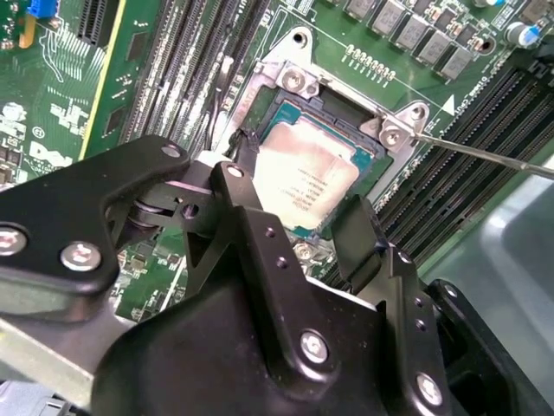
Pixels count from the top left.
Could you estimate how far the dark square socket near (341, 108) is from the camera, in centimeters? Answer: Around 14.0 cm.
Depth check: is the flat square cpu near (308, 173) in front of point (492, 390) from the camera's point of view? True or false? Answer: False.
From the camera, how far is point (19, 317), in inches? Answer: The camera is 2.3 in from point (19, 317).
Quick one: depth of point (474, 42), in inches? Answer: It's 5.0 in away.
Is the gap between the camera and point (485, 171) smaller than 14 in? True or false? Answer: True.
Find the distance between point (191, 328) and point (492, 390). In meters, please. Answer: Looks like 0.088 m.
